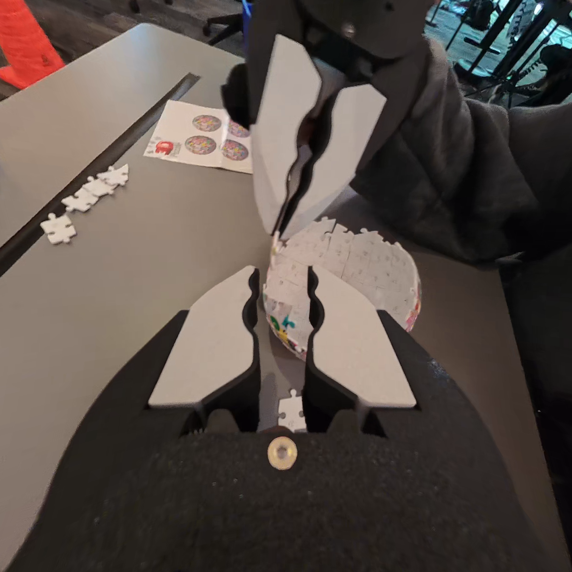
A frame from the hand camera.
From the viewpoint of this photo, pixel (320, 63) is 5.4 inches away.
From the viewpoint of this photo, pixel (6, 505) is 6.5 inches away.
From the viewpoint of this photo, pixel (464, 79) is 104.1 inches away.
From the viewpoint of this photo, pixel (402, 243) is 14.1 inches away.
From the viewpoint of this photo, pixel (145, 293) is 9.8 inches away.
